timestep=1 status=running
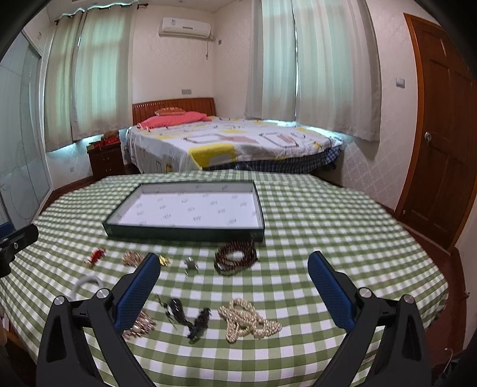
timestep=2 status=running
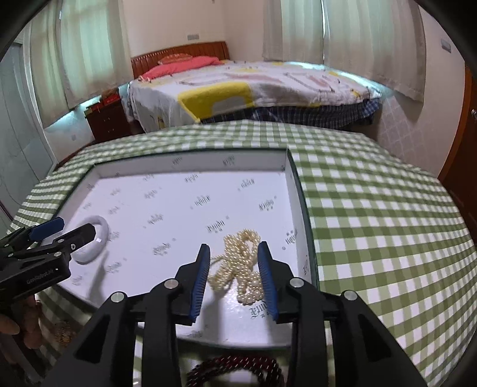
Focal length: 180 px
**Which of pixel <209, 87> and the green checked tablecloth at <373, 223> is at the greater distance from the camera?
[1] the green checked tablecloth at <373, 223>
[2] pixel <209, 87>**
[2]

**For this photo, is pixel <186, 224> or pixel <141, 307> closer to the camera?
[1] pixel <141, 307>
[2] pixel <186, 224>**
[1]

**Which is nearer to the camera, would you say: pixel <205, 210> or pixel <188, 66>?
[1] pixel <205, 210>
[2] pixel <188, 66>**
[1]

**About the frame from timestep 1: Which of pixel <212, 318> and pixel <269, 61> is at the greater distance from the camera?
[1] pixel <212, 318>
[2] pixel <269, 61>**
[2]

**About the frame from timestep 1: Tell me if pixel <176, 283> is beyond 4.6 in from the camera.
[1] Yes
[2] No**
[1]

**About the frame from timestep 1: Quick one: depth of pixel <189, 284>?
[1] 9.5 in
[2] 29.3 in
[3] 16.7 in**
[1]

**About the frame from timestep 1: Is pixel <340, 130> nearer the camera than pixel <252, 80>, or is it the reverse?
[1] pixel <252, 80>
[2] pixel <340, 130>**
[2]

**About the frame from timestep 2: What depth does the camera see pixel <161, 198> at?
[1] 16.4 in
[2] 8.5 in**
[2]

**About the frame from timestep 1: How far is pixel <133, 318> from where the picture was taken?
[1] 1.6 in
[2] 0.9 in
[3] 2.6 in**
[3]

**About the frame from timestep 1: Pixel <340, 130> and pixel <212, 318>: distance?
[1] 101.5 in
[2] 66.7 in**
[2]

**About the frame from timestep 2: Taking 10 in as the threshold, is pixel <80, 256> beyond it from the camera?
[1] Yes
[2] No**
[2]

